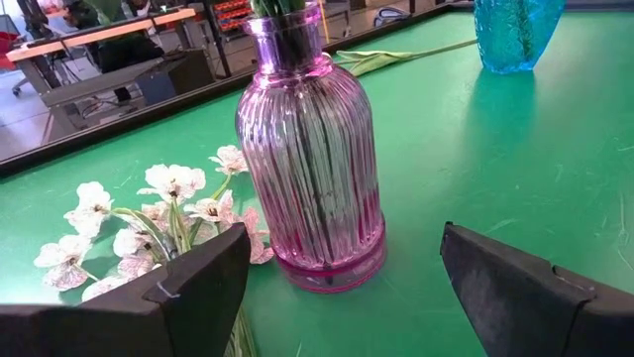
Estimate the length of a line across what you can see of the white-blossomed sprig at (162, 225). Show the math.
Physical span ≈ 12.8 cm
Opposite edges: (36, 259), (232, 207)
Span in pixels = √((232 - 36)² + (259 - 207)²) = 203 px
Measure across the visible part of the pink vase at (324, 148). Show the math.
Physical span ≈ 5.8 cm
Opposite edges: (249, 167), (373, 136)
Span in pixels = √((373 - 249)² + (167 - 136)²) = 128 px
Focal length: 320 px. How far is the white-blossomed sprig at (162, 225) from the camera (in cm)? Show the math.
Depth = focal length × physical span / span in pixels = 320 × 12.8 / 203 = 20.2 cm
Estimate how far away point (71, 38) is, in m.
2.218
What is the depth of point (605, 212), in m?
0.177
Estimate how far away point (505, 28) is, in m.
0.330
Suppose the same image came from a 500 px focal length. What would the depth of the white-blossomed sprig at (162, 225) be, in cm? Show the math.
Depth = focal length × physical span / span in pixels = 500 × 12.8 / 203 = 31.5 cm
